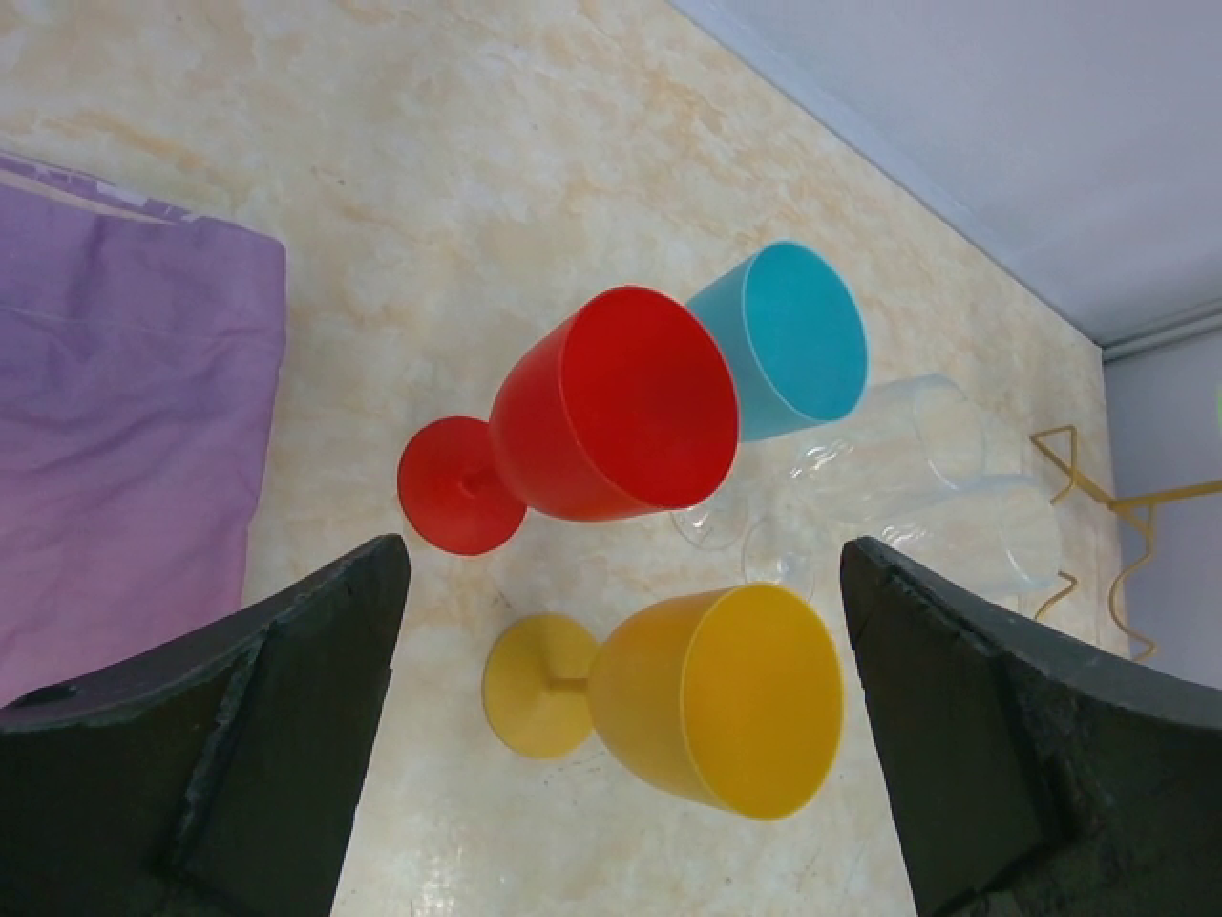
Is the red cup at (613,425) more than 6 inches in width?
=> Nope
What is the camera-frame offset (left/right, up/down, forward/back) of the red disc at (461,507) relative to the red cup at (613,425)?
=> 3.2 inches left, 1.6 inches down, 2.5 inches forward
